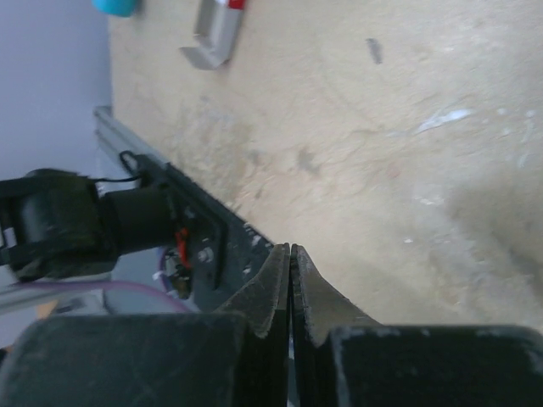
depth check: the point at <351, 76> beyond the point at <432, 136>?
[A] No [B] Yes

B

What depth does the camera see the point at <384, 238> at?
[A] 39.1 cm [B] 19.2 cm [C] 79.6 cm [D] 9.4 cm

B

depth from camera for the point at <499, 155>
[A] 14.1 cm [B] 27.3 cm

A

